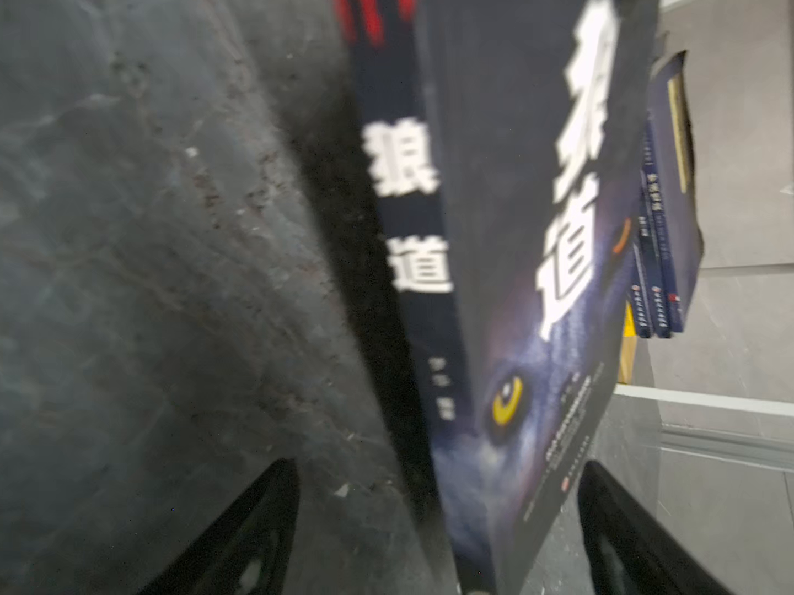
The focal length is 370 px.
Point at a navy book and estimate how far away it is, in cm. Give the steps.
Location: (669, 152)
Edges: (660, 68), (684, 325)
Apparent size = sqrt((684 - 660)^2 + (325 - 68)^2) = 258 px
Real size ≈ 18.1 cm
Distance from the camera = focal length * real size / apparent size = 370 * 18.1 / 258 = 26.0 cm
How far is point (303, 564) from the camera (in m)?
0.116
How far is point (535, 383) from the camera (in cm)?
11.1
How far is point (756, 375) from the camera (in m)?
0.632
